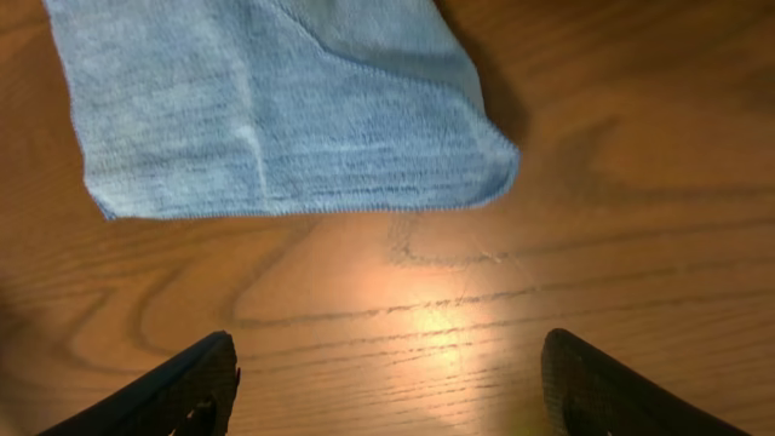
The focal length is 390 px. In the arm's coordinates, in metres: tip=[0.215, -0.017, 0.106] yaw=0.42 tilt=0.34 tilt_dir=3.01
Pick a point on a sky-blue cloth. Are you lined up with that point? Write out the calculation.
Sky-blue cloth: pixel (262, 107)
Where the gripper would land: (453, 227)
Offset right in the picture ≈ -0.108 m
Offset up in the picture ≈ 0.062 m
Picture right, in the arm's axes = (cos(yaw), sin(yaw)) = (cos(0.42), sin(0.42)) = (0.913, 0.408)
Picture up, in the arm's axes = (-sin(yaw), cos(yaw)) = (-0.408, 0.913)
Move = offset right · picture right + offset up · picture up = -0.108 · (0.913, 0.408) + 0.062 · (-0.408, 0.913) = (-0.124, 0.013) m
Target = tip + move = (0.215, -0.017) + (-0.124, 0.013) = (0.091, -0.004) m
Distance to move = √((-0.124)² + 0.013²) = 0.125 m
Lined up (within 0.02 m)? 0.125 ≥ 0.02, so no
